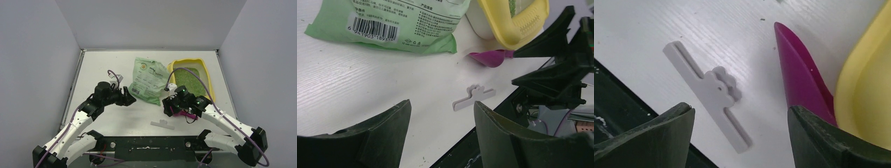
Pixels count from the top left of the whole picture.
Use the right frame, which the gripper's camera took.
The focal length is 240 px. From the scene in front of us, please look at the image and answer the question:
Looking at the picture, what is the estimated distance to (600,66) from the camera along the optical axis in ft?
0.976

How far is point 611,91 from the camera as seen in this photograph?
300 millimetres

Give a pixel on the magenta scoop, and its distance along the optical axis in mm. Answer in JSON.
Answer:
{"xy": [800, 79], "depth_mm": 193}

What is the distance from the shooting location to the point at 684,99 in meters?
0.282

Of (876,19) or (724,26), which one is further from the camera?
(724,26)

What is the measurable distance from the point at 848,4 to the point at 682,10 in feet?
0.567

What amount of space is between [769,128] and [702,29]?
0.135 m

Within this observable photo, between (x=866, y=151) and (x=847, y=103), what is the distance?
96 mm

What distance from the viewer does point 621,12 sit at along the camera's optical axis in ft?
0.899

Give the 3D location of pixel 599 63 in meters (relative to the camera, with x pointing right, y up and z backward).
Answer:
(-0.182, 0.025, -0.297)

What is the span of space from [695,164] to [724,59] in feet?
0.457

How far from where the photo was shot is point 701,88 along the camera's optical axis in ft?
0.879

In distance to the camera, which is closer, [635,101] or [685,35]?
[685,35]

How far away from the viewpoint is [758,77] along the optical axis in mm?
258

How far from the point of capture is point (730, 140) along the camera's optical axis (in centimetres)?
27.9

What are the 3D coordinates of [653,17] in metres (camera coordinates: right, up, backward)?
(-0.102, 0.077, -0.267)

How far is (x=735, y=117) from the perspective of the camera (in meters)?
0.274
